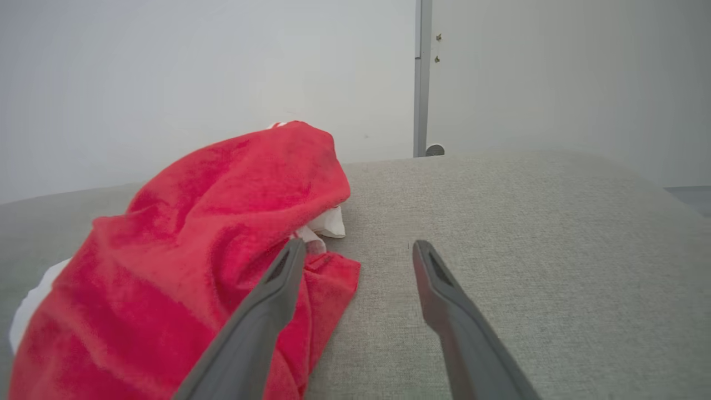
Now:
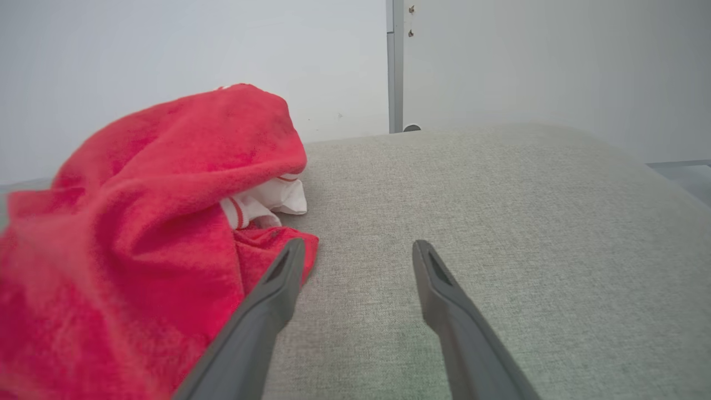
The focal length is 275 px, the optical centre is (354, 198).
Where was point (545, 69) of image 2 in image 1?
[570, 93]
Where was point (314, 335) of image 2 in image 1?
[358, 355]
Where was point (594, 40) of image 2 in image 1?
[619, 65]
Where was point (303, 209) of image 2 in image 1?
[342, 232]
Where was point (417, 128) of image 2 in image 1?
[441, 148]
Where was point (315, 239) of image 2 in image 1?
[358, 264]
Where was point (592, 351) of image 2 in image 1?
[618, 381]
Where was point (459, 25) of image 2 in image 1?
[484, 51]
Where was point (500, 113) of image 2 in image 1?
[524, 134]
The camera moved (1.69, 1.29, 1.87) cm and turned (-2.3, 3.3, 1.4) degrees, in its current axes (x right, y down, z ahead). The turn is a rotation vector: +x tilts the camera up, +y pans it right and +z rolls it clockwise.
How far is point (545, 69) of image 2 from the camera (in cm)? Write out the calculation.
Same point in image 1: (570, 93)
Lens distortion: small
Without the rotation = (570, 93) rotated by (2.3, -3.3, -1.4) degrees = (546, 80)
Shift in y = 80 − 69 = 11 px
Pixels from centre = 80 − 198 = -118 px
Depth = (focal length × move down − pixels from centre × move ahead) ÷ shift = (275 × 1.29 − (-118) × 1.87) ÷ 11 = (354.75 − (-220.66)) ÷ 11 = 575.41 ÷ 11 = 52.3 cm
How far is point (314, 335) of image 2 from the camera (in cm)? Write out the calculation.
Same point in image 1: (358, 355)
Lens distortion: small
Without the rotation = (358, 355) rotated by (2.3, -3.3, -1.4) degrees = (346, 341)
Shift in x = 346 − 314 = 32 px
Pixels from centre = 346 − 354 = -8 px
Depth = (focal length × move right − pixels from centre × move ahead) ÷ shift = (275 × 1.69 − (-8) × 1.87) ÷ 32 = (464.75 − (-14.96)) ÷ 32 = 479.71 ÷ 32 = 15.0 cm
